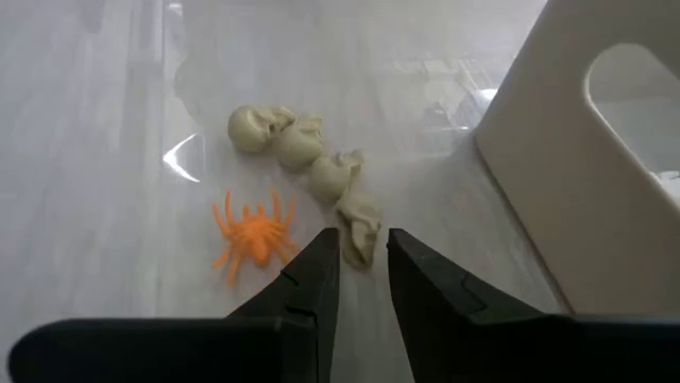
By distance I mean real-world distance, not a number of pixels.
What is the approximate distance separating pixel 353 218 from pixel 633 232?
7.7cm

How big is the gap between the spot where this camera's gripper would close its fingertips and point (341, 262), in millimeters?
11

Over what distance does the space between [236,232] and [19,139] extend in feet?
0.264

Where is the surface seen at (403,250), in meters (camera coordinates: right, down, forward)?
(0.017, 0.016, 0.089)

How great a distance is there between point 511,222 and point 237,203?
0.337ft

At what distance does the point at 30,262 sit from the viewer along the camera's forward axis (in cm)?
9.4

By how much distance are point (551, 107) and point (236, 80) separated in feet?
0.394

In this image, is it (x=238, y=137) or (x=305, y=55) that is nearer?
(x=238, y=137)

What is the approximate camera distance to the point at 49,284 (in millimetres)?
92

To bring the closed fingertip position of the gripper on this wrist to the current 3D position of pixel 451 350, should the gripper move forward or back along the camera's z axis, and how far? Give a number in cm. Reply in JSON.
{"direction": "back", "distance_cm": 4.5}

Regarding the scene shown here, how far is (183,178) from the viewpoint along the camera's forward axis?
4.61 inches

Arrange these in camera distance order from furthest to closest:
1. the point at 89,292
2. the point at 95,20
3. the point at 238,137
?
the point at 95,20 > the point at 238,137 > the point at 89,292

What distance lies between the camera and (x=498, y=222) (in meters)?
0.132

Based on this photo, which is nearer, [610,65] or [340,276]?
[340,276]

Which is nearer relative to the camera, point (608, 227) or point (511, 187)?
point (608, 227)

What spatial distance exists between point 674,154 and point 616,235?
12.1cm

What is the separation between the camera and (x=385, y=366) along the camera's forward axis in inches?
3.82

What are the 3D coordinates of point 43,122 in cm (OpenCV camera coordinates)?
(-10.3, -2.4, 11.9)

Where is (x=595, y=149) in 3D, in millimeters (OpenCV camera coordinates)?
(73, -12, 97)

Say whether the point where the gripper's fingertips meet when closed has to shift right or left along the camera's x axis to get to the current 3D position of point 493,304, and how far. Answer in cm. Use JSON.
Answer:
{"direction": "right", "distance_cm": 1.8}

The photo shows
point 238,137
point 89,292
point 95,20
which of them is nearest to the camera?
point 89,292

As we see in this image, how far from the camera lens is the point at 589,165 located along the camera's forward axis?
3.92 inches

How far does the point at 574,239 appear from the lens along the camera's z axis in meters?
0.109

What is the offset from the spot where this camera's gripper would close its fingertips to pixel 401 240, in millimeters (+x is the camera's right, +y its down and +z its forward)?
(7, -5, -14)

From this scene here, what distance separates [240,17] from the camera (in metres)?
0.173

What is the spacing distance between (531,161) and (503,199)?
2.3 cm

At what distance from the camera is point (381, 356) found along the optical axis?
9.8 centimetres
